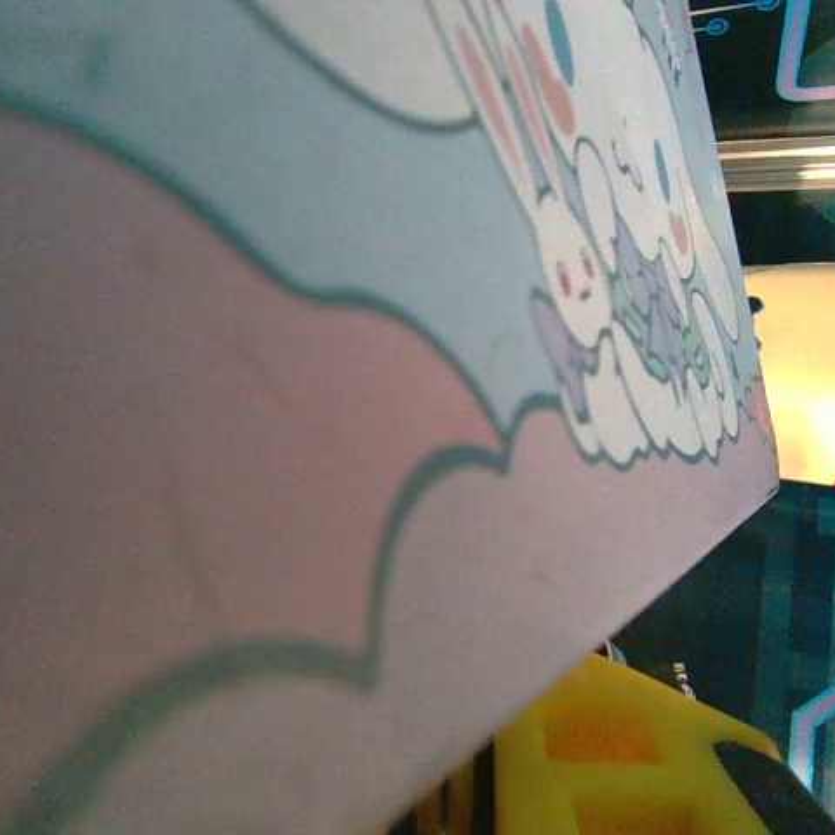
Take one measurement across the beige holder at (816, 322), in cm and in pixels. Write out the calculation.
Physical size ~ 15.1 cm
Edge pixels: (809, 265), (814, 482)
Apparent size = sqrt((814 - 809)**2 + (482 - 265)**2) = 217 px
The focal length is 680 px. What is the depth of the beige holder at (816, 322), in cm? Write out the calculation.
Depth = focal length * physical size / apparent size = 680 * 15.1 / 217 = 47.3 cm
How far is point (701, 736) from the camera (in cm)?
6.3
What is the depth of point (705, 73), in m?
0.639
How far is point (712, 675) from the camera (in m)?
0.606
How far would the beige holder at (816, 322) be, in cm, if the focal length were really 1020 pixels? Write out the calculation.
Depth = focal length * physical size / apparent size = 1020 * 15.1 / 217 = 71.0 cm
